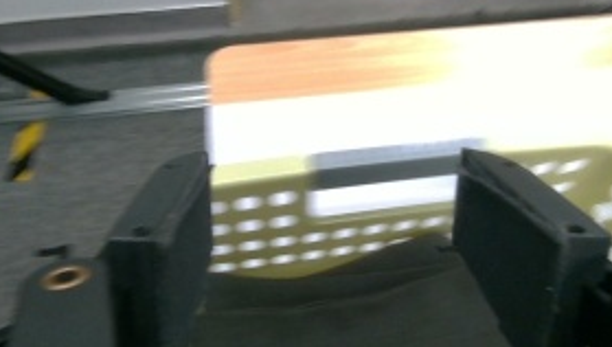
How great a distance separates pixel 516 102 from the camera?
0.356 meters

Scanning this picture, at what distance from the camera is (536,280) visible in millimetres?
82

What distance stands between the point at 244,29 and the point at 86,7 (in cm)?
44.8

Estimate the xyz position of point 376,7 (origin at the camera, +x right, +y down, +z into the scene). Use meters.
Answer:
(0.222, -0.528, 1.510)

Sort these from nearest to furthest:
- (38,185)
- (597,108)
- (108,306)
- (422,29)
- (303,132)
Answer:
(108,306) → (303,132) → (597,108) → (38,185) → (422,29)

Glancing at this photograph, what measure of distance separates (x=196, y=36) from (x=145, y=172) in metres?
0.516

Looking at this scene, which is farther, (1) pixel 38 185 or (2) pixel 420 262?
(1) pixel 38 185

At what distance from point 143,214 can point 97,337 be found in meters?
0.026

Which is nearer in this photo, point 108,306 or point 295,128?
point 108,306

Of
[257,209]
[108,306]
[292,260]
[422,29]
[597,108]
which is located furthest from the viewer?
[422,29]

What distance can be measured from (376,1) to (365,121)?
1.319 m

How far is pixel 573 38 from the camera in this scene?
439 millimetres

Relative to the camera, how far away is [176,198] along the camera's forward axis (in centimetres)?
8.5

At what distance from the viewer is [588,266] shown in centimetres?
7.6

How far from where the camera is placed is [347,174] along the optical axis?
8.25 inches

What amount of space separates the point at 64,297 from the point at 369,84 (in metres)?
0.348

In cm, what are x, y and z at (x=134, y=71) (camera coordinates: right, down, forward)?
(-47.3, -28.1, 128.3)

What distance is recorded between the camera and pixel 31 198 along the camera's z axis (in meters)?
1.016

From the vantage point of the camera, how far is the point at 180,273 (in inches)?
3.20

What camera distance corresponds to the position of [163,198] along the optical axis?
8.5 cm

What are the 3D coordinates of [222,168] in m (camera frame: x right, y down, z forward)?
(-0.036, -0.002, 0.201)

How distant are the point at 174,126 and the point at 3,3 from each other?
1.946 ft

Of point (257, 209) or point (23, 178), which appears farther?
point (23, 178)
